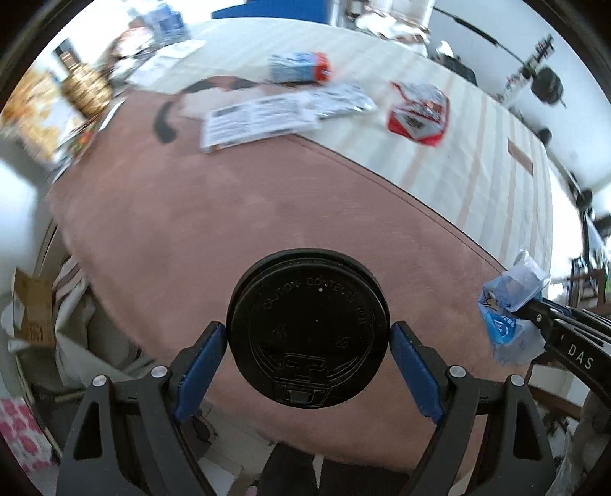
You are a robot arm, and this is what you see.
<question>At what distance from the camera does the pink mat located at (229,213) appear? Round it. Write numbers in words.</question>
<answer>Twenty-four centimetres.</answer>
<question>At what distance from the camera does the point at (381,195) appear? Round it. Write numbers in words.</question>
<answer>Twenty-four centimetres.</answer>
<question>At what distance from the camera does the black-lidded cup located at (309,328) appear? Round it. Write numbers in words.</question>
<answer>Eleven centimetres.</answer>
<question>At what distance from the camera does the red packet located at (417,113) appear? Round it. Write numbers in words.</question>
<answer>Twenty-seven centimetres.</answer>
<question>At what distance from the camera does the point at (185,255) appear? Round it. Write numbers in words.</question>
<answer>Twenty-three centimetres.</answer>
